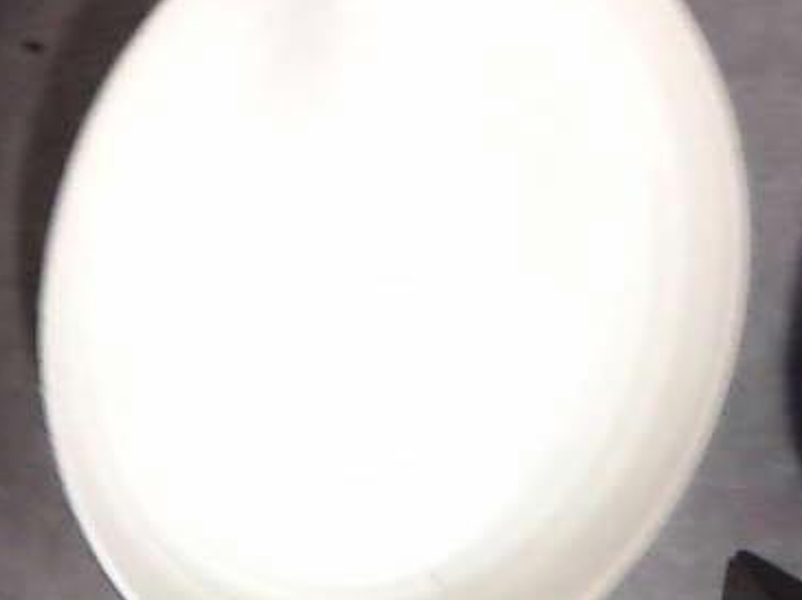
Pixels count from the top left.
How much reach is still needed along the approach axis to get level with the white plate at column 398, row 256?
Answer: approx. 0.149 m
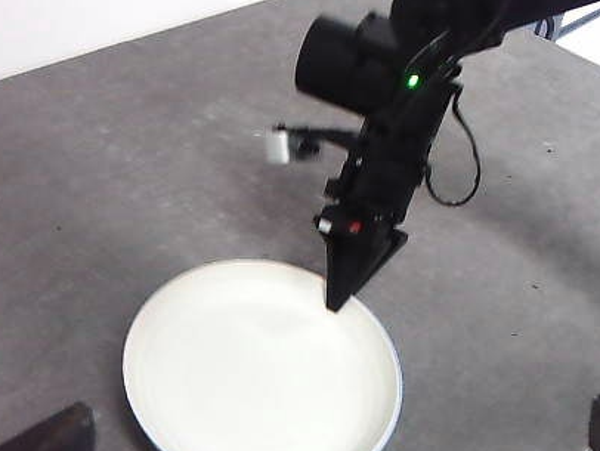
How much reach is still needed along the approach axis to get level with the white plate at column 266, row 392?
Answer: approx. 0.364 m
